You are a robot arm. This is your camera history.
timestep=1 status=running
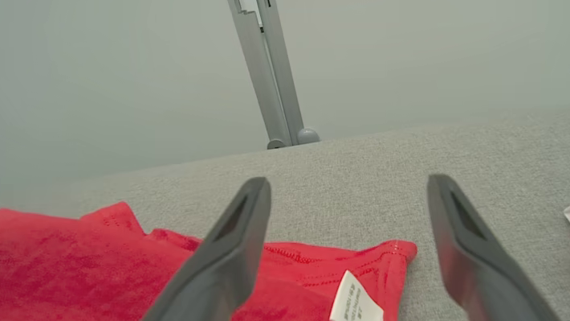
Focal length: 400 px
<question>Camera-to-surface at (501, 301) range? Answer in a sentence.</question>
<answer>Judging by eye, the surface at (501, 301) is 6.7 centimetres from the camera.</answer>
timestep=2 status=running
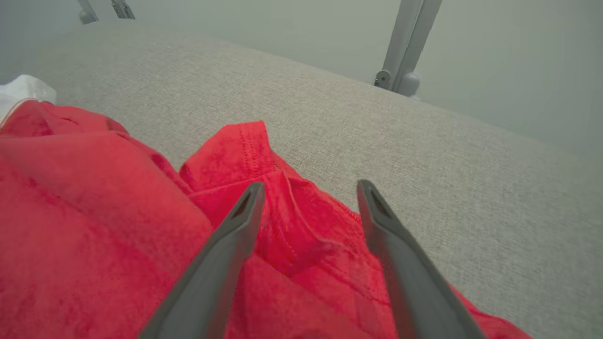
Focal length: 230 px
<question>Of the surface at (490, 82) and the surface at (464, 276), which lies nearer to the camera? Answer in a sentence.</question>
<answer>Of the surface at (490, 82) and the surface at (464, 276), nearest the camera position is the surface at (464, 276).</answer>
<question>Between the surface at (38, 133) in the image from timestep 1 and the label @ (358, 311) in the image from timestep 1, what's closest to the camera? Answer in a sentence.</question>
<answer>Of the surface at (38, 133) in the image from timestep 1 and the label @ (358, 311) in the image from timestep 1, nearest the camera position is the label @ (358, 311) in the image from timestep 1.</answer>
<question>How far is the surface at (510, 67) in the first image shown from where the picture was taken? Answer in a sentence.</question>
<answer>The distance from the camera to the surface at (510, 67) in the first image shown comes out to 63.9 centimetres.</answer>
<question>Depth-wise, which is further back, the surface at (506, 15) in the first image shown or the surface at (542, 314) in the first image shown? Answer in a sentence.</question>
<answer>Between the surface at (506, 15) in the first image shown and the surface at (542, 314) in the first image shown, the object deeper in the scene is the surface at (506, 15) in the first image shown.</answer>
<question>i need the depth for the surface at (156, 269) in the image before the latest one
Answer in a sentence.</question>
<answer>The distance between the lens and the surface at (156, 269) in the image before the latest one is 19.9 centimetres.</answer>
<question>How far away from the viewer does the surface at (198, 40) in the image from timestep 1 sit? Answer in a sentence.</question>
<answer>From the lens, the surface at (198, 40) in the image from timestep 1 is about 67.5 centimetres away.</answer>
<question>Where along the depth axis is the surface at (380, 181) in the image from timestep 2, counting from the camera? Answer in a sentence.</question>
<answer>The surface at (380, 181) in the image from timestep 2 sits 18.7 centimetres from the camera.</answer>
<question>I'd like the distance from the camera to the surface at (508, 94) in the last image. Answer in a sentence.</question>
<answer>The surface at (508, 94) in the last image has a depth from the camera of 44.9 centimetres.</answer>
